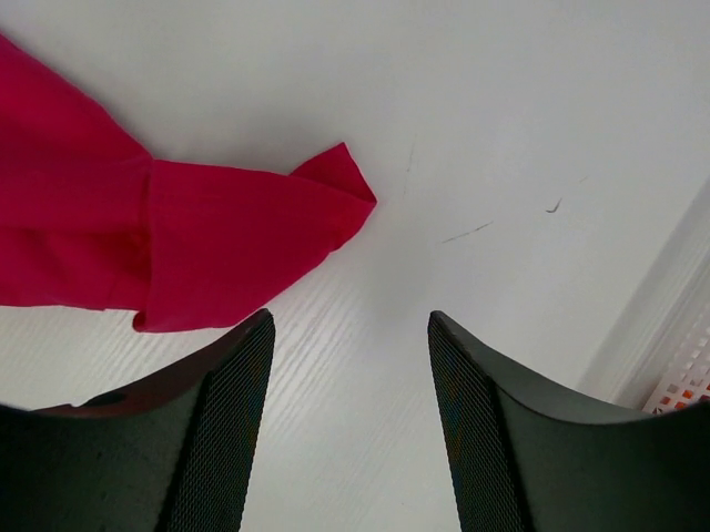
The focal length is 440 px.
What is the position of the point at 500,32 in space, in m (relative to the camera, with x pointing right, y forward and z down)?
(0.091, 0.271, -0.147)

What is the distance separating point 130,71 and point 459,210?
0.663 feet

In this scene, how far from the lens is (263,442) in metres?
0.27

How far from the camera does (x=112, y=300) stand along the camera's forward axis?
201 mm

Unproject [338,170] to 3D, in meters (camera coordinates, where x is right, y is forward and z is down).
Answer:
(-0.010, 0.249, -0.055)

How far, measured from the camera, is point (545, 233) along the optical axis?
0.977 feet

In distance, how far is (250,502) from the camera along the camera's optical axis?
26.9 cm

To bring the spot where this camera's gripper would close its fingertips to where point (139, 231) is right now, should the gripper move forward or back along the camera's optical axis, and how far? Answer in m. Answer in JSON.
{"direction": "forward", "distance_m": 0.050}

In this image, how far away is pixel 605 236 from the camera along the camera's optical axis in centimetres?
31.1

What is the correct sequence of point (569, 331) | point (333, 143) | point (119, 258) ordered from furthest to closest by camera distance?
point (569, 331), point (333, 143), point (119, 258)

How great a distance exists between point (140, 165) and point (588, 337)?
31.3 centimetres

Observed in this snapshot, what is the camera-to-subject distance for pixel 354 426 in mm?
281

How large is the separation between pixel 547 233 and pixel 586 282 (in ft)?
0.17

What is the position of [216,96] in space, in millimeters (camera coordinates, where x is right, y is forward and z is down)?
(-76, 233, -91)

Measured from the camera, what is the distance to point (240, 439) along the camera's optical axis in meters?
0.11

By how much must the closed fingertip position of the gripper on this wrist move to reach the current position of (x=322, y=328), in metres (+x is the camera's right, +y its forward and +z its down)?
(-0.018, 0.117, 0.021)

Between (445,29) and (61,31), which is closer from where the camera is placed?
(61,31)

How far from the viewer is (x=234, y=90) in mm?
235

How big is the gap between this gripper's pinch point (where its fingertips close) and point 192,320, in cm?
10.3

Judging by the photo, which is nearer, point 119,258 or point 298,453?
point 119,258

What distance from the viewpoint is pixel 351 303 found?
0.881 ft

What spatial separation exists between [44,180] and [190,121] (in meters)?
0.08

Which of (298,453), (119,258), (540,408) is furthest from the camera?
(298,453)

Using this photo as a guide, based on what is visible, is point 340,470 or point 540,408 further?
point 340,470

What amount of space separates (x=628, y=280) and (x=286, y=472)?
279mm

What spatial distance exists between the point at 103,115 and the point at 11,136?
0.128 ft

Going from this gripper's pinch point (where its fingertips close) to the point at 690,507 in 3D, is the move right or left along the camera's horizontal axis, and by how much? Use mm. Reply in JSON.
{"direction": "right", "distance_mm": 32}
